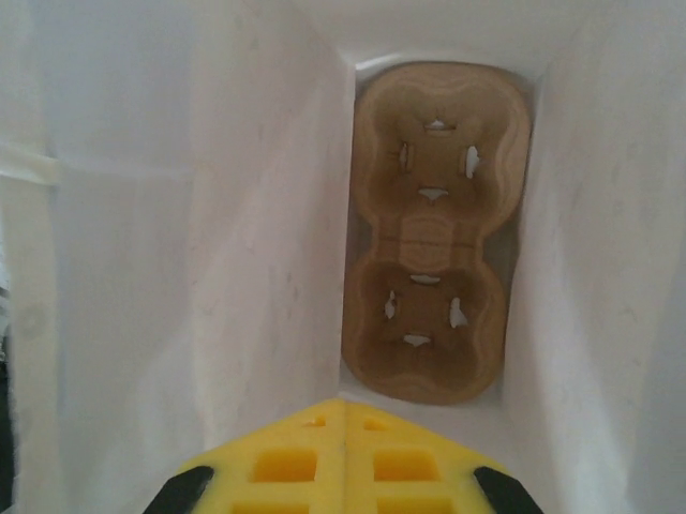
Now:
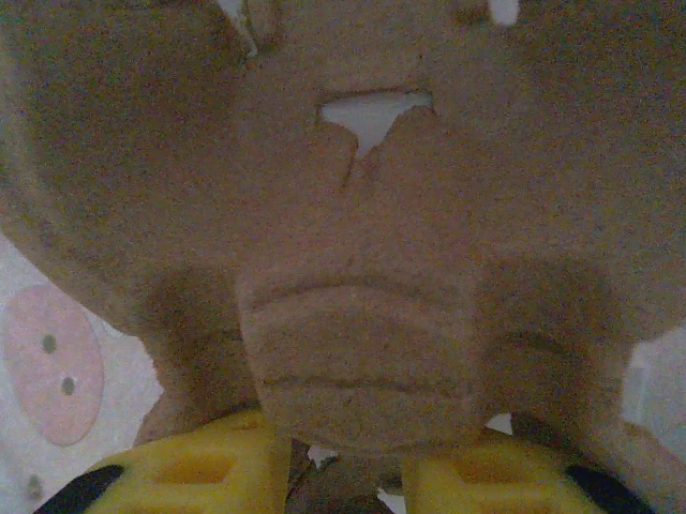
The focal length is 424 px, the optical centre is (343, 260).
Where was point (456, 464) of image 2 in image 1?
on the gripper
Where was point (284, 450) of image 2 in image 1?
on the gripper
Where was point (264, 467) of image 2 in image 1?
on the gripper
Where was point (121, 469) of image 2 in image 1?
on the gripper
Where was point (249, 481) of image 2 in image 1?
on the gripper
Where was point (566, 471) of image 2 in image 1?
on the gripper
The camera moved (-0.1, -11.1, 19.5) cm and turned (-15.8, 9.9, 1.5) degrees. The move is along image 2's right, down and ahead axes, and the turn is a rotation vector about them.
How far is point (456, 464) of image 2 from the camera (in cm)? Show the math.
Same point in image 1: it moves with the camera, so can't triangulate
Estimated depth: about 6.8 cm
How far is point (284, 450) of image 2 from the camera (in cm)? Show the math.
Same point in image 1: it moves with the camera, so can't triangulate
Estimated depth: about 8.1 cm
